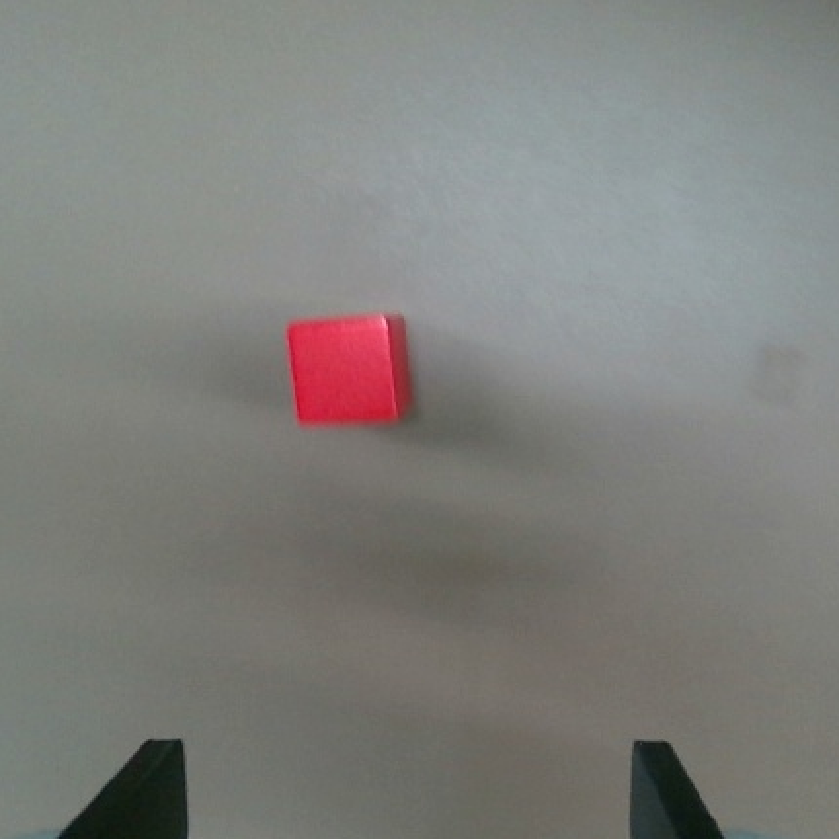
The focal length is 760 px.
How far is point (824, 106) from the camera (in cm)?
34.7
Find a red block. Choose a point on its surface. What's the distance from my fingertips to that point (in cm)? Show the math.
Where the fingertips would meet: pixel (411, 758), depth ≈ 16.4 cm
Red block: pixel (350, 365), depth ≈ 34.9 cm
Ahead = object depth − fingertip depth = 34.9 − 16.4 = 18.5 cm
Right of the fingertips ≈ -4.0 cm
Down from the fingertips ≈ -11.1 cm
Total distance = √(ahead² + right² + down²) = √(18.5² + (-4.0)² + (-11.1)²) = 21.9 cm
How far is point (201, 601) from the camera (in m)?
0.433
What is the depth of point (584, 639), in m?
0.425
